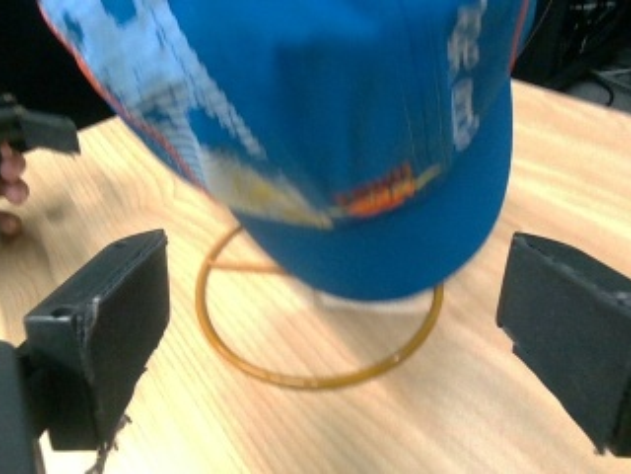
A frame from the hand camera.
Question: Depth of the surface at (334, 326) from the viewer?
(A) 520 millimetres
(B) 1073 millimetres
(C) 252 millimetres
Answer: C

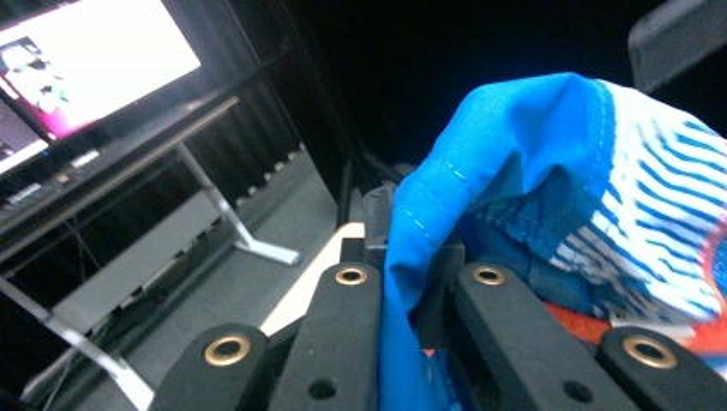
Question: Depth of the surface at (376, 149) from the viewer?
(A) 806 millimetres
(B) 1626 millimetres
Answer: B

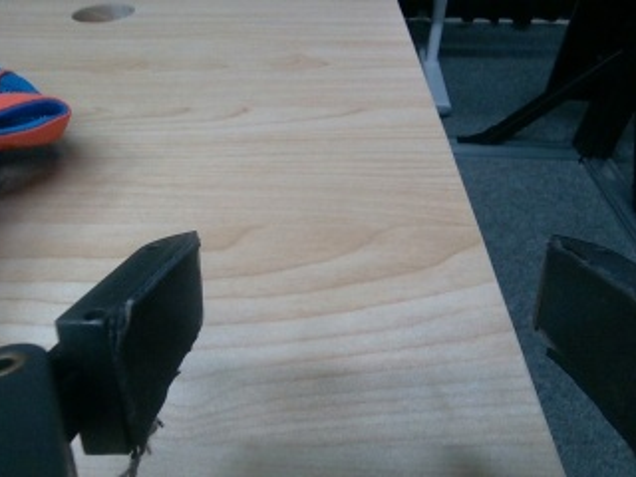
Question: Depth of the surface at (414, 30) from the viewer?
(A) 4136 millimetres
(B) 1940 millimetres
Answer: B

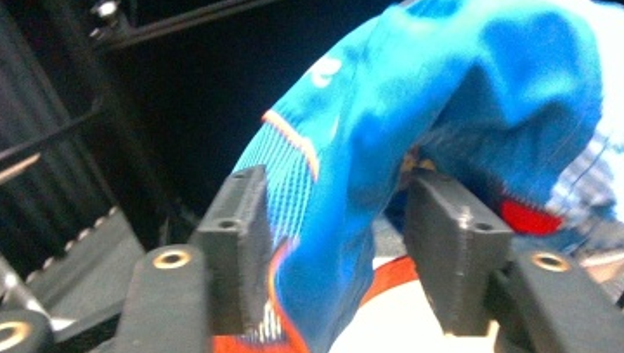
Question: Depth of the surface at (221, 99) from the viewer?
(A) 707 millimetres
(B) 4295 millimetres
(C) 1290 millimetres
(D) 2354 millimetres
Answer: C

